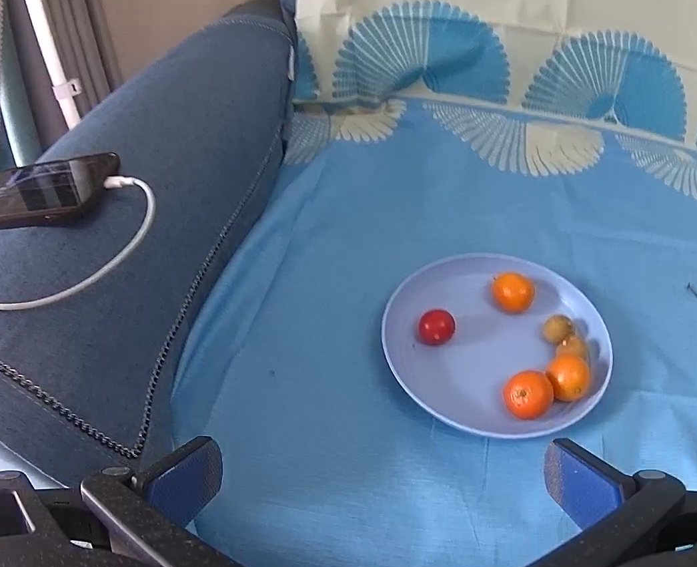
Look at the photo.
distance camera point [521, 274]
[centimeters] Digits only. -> 44.4
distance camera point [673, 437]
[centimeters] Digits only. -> 31.9
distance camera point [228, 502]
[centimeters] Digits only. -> 32.1
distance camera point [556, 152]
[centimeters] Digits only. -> 60.6
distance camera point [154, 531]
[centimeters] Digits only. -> 7.2
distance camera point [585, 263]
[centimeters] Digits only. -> 47.1
